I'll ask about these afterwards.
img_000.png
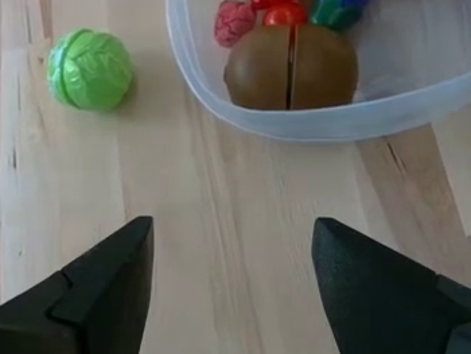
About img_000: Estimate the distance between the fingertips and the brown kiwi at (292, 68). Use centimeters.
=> 11.9
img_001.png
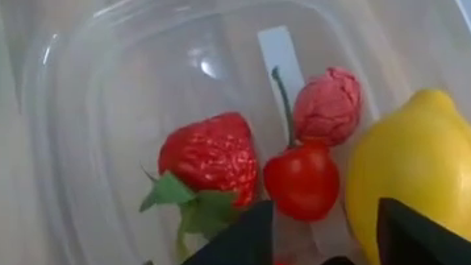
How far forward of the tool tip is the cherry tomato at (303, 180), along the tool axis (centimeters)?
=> 1.8
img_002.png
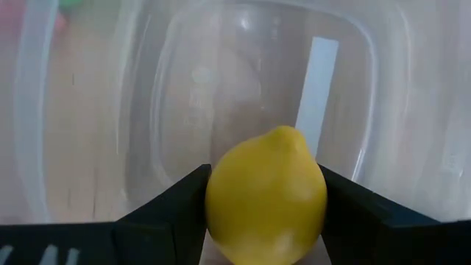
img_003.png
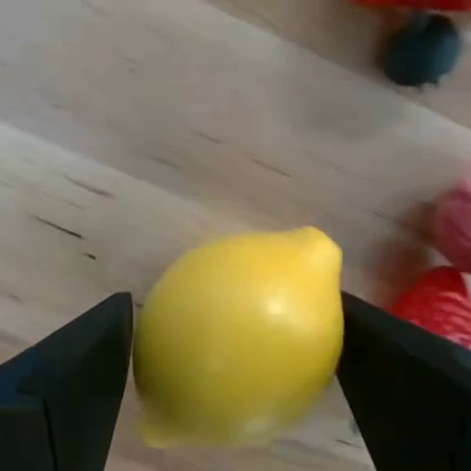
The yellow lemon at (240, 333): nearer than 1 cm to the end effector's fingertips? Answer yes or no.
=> No.
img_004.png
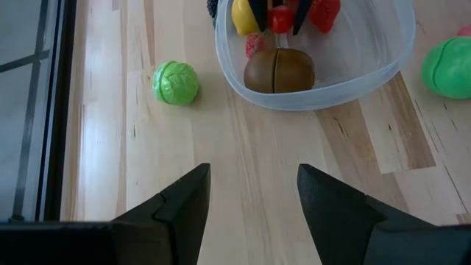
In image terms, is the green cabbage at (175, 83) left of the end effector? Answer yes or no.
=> Yes.
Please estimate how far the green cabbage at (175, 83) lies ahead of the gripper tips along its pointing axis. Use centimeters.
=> 15.9
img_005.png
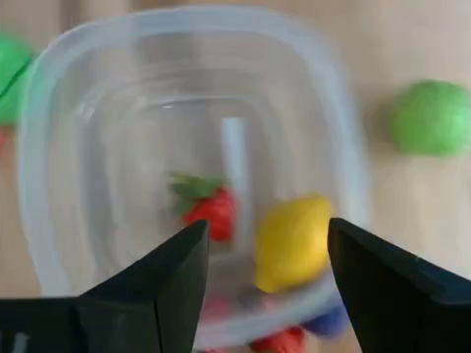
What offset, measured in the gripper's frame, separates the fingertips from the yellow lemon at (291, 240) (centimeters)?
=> 1.5 right, then 3.4 down, then 5.1 forward
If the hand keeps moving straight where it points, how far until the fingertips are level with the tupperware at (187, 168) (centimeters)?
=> 10.1
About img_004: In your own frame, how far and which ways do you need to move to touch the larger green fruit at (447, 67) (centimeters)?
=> 15.5 right, then 4.2 up, then 9.7 forward
